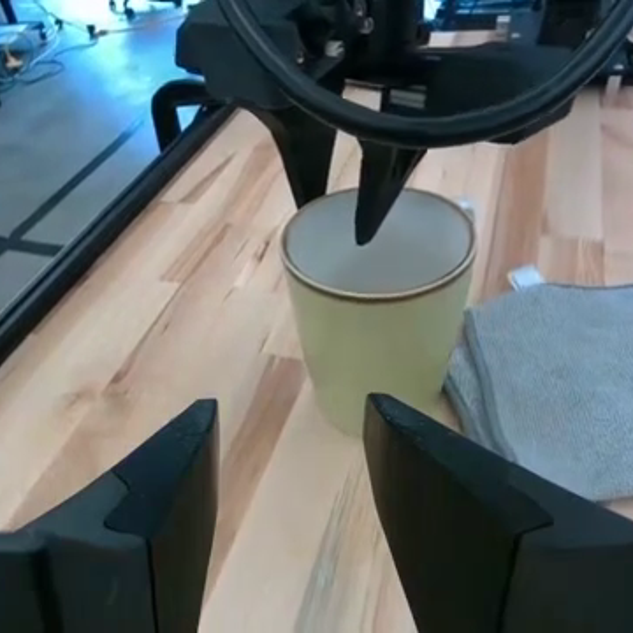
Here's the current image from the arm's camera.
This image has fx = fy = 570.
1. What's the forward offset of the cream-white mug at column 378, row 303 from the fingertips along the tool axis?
~14.6 centimetres
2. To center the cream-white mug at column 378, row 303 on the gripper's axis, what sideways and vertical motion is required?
right by 5.3 centimetres; down by 2.3 centimetres
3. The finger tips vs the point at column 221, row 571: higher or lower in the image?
higher
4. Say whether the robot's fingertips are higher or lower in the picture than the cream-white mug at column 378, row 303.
lower
